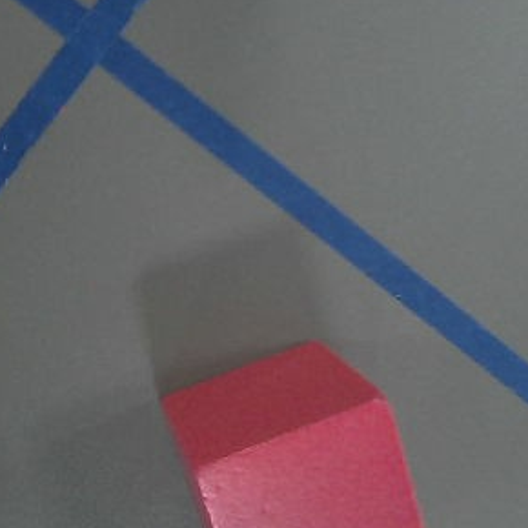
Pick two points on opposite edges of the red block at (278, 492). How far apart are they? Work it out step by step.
Physical span ≈ 5.1 cm
Endpoints: (204, 521), (400, 446)
Apparent span = √((400 - 204)² + (521 - 446)²) = 210 px
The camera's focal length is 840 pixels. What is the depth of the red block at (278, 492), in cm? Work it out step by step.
Depth = focal length × physical span / apparent span = 840 × 5.1 / 210 = 20.4 cm
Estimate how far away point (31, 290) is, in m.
0.23
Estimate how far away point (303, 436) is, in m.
0.20
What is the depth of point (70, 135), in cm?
22.8
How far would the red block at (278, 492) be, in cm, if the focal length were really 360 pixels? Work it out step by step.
Depth = focal length × physical span / apparent span = 360 × 5.1 / 210 = 8.7 cm
